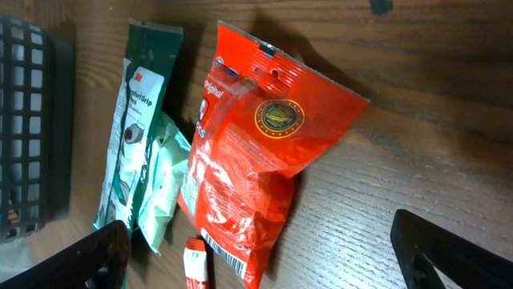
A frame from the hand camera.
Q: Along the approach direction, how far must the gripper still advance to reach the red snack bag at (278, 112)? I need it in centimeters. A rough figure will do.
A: about 7 centimeters
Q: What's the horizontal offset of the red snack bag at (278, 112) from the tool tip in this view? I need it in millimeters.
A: right 14 millimeters
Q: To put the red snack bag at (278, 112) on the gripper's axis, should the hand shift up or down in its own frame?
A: up
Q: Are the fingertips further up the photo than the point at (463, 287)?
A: yes
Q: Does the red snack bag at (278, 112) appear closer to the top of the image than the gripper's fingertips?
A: yes
